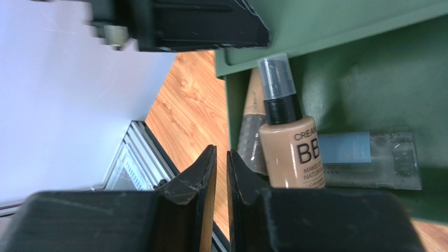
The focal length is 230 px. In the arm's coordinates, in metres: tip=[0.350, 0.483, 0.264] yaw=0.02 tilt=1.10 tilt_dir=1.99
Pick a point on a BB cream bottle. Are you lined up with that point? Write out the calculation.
BB cream bottle: at (292, 152)
Going straight down, the gripper lands at: (250, 149)
Error right in the picture ≈ 0.042 m
Error up in the picture ≈ -0.001 m
Picture right, in the arm's axes = (cos(yaw), sin(yaw)) = (cos(0.02), sin(0.02)) = (1.000, 0.020)
Picture up, in the arm's axes = (-sin(yaw), cos(yaw)) = (-0.020, 1.000)
Move = error right × picture right + error up × picture up = 0.042 × (1.000, 0.020) + (-0.001) × (-0.020, 1.000) = (0.042, 0.000) m
Target = tip + move = (0.350, 0.483) + (0.042, 0.000) = (0.392, 0.483) m
Distance to move = √(0.042² + 0.000²) = 0.042 m
Lined up (within 0.02 m)? 0.042 ≥ 0.02, so no
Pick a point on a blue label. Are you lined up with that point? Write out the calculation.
Blue label: at (368, 158)
Going straight down, the gripper lands at: (250, 149)
Error right in the picture ≈ 0.078 m
Error up in the picture ≈ -0.006 m
Picture right, in the arm's axes = (cos(yaw), sin(yaw)) = (cos(0.02), sin(0.02)) = (1.000, 0.020)
Picture up, in the arm's axes = (-sin(yaw), cos(yaw)) = (-0.020, 1.000)
Move = error right × picture right + error up × picture up = 0.078 × (1.000, 0.020) + (-0.006) × (-0.020, 1.000) = (0.078, -0.004) m
Target = tip + move = (0.350, 0.483) + (0.078, -0.004) = (0.428, 0.479) m
Distance to move = √(0.078² + (-0.004)²) = 0.078 m
Lined up (within 0.02 m)? 0.078 ≥ 0.02, so no
